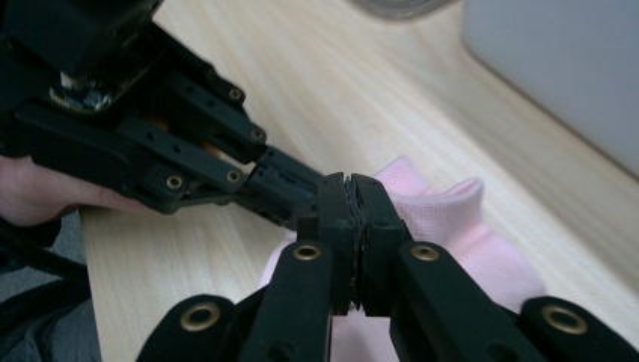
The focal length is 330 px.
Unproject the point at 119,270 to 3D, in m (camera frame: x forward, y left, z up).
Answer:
(0.175, 0.107, -0.048)

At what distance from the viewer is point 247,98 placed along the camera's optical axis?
22.4cm

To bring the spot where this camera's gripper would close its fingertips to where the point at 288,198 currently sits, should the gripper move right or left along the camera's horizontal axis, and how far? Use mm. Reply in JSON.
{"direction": "left", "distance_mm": 21}

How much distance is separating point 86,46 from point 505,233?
0.175 metres

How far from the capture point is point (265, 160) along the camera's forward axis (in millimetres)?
140

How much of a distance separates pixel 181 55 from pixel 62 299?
246mm

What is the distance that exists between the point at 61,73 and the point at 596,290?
21.5cm

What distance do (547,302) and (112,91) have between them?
0.454 ft

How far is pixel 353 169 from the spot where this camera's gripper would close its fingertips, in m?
0.072

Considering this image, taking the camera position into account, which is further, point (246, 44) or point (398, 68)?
point (246, 44)

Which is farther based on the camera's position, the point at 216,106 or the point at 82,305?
the point at 82,305

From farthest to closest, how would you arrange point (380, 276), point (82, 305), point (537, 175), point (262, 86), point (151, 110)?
point (82, 305) → point (262, 86) → point (537, 175) → point (151, 110) → point (380, 276)

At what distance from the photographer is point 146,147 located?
118mm

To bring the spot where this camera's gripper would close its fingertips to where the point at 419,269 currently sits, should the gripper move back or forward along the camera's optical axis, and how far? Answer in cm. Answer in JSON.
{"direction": "back", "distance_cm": 4.9}

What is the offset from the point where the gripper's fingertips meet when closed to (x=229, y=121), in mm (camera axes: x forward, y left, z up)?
(27, 47, 32)

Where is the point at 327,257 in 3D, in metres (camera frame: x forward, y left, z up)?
(0.067, -0.002, -0.016)

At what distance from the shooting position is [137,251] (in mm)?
179

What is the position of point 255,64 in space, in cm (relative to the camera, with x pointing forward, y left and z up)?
(24.1, 4.7, 8.6)

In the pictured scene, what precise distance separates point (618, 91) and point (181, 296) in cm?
21.7

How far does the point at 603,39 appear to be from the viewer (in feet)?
0.423

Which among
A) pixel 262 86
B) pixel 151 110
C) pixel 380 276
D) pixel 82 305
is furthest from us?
pixel 82 305

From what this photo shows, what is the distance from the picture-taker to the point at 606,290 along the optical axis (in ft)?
0.436

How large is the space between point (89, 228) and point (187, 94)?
0.116 meters

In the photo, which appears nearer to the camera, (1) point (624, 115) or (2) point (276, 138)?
(1) point (624, 115)

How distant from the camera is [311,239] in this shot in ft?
0.263

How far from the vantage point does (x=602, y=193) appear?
152 millimetres

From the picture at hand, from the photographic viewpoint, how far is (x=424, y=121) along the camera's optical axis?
19.0 centimetres
